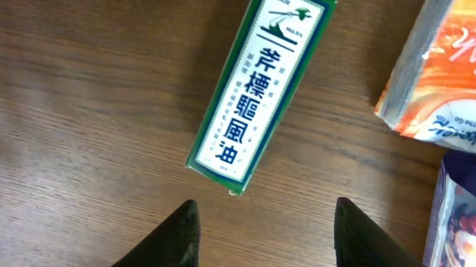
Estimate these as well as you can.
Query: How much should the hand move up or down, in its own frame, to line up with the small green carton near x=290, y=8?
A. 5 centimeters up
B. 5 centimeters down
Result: A. 5 centimeters up
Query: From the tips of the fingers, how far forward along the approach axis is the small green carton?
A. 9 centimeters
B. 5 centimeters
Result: B. 5 centimeters
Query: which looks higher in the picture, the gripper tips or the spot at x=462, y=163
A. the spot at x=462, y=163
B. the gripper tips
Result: A. the spot at x=462, y=163
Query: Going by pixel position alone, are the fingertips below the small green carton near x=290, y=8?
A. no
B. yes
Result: B. yes
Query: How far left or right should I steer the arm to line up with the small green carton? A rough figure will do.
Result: 1 centimeter to the right
